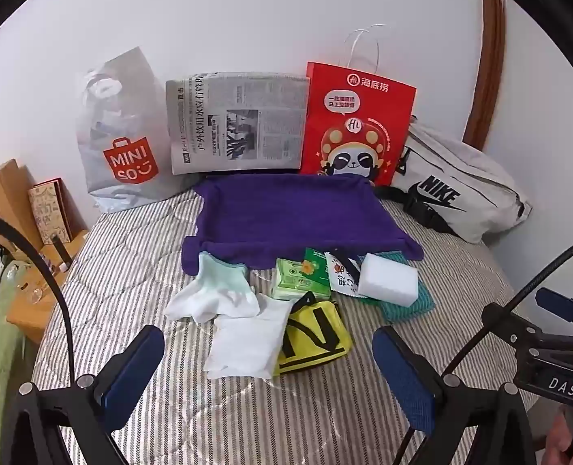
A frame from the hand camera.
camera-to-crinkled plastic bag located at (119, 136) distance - 319mm
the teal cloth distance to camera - 301mm
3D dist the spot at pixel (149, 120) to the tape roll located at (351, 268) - No tape roll in this image
